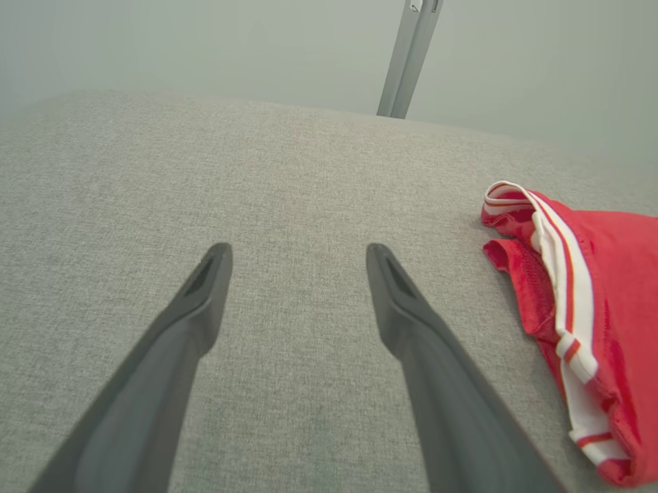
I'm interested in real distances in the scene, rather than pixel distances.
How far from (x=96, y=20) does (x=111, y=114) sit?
47.7 cm

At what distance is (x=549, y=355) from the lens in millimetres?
199

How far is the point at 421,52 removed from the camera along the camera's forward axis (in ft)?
2.270

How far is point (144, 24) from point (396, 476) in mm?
827

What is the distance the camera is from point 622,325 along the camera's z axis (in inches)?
7.72

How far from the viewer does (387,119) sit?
445 mm

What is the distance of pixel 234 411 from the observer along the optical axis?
152 millimetres

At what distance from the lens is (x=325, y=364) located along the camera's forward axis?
0.174 metres

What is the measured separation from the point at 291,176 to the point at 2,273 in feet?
0.689

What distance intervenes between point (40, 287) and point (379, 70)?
0.722m

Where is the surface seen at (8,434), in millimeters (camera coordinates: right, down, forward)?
(-137, 82, 125)

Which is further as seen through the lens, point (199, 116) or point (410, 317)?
point (199, 116)

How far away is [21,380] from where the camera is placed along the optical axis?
13.9cm

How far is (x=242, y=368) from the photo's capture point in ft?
0.539

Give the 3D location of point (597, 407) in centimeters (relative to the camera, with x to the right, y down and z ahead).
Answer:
(12.6, 7.6, 16.9)

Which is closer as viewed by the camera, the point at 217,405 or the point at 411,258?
the point at 217,405

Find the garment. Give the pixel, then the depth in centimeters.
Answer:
(638, 329), 19.8 centimeters

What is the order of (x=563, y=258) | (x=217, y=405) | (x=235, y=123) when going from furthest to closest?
(x=235, y=123) > (x=563, y=258) > (x=217, y=405)
